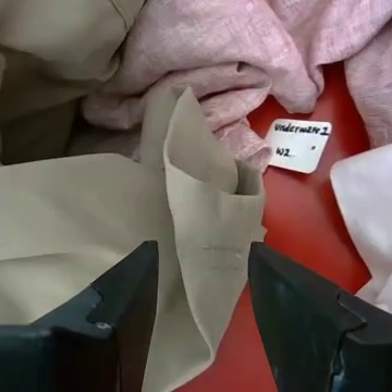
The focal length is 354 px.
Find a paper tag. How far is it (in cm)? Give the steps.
Location: (302, 146)
Edge pixels: (265, 137), (324, 149)
Apparent span = sqrt((324 - 265)^2 + (149 - 137)^2) = 60 px
Physical span ≈ 3.9 cm
Depth = focal length * physical span / apparent span = 354 * 3.9 / 60 = 23.0 cm
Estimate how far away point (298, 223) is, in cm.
24.0
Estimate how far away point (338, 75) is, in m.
0.234
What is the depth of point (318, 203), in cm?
23.5
